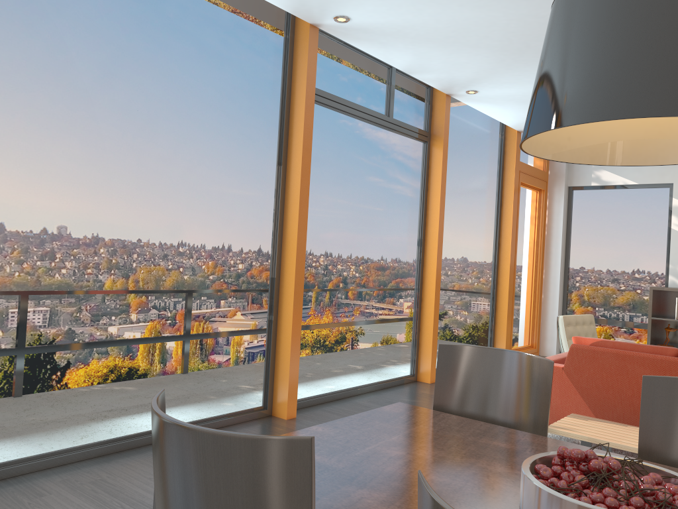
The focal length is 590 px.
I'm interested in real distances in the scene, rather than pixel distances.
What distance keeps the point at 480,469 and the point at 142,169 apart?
2913mm

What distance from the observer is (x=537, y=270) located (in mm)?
8778

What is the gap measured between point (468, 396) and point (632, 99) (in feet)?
5.05

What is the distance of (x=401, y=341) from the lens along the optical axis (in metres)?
6.24

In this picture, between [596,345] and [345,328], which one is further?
[345,328]

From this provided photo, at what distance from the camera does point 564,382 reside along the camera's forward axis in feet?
13.4

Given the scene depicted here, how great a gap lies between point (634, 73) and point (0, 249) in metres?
3.13

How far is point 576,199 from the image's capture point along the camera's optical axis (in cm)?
885

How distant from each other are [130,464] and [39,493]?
0.55 metres

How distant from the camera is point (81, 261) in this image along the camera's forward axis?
3496 mm

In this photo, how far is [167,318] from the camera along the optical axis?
397cm

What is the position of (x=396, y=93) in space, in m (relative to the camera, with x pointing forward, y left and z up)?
(6.00, -0.59, 1.59)

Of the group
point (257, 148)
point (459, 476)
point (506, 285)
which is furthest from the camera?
point (506, 285)

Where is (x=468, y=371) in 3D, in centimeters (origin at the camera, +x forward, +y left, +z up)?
(242, -53, -50)

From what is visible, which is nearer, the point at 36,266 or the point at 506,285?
the point at 36,266

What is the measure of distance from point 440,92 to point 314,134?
205 centimetres

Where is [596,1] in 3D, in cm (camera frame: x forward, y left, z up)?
(125, -55, 53)

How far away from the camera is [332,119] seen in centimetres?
523

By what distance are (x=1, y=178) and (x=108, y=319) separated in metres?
1.03

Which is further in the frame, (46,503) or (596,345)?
(596,345)

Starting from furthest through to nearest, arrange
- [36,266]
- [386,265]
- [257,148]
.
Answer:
[386,265] > [257,148] > [36,266]

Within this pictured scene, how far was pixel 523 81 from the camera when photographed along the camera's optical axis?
581 cm

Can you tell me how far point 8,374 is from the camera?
320 centimetres
